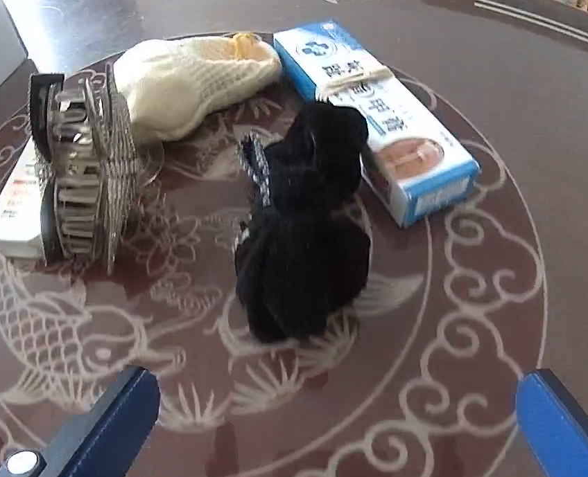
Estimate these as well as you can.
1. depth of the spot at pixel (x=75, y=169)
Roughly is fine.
About 169 millimeters
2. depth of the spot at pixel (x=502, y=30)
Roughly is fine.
About 278 millimeters
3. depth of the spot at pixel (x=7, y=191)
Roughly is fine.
About 200 millimeters
